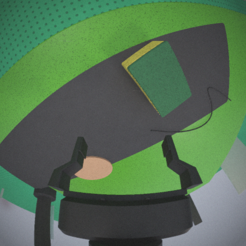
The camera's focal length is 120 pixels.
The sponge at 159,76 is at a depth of 136 millimetres.
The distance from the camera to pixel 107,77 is 164 millimetres.
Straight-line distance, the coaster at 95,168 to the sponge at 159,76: 243 millimetres.
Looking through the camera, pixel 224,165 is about 1539 millimetres away.
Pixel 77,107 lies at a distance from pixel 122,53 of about 105 millimetres.
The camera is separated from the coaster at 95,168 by 275 millimetres.
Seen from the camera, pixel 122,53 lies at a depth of 147 millimetres.
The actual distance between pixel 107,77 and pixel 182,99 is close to 114 millimetres.
